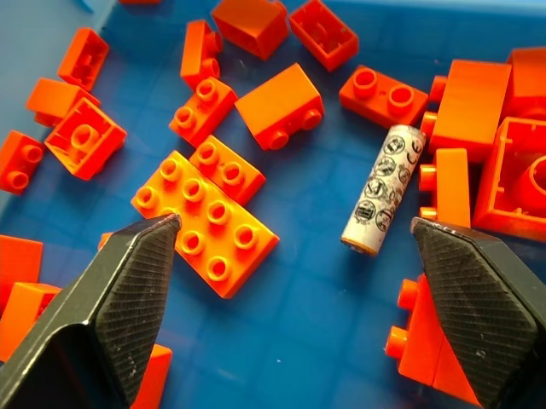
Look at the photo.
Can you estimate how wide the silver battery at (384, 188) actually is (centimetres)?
1.3 cm
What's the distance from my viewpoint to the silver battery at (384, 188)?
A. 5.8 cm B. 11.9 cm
B
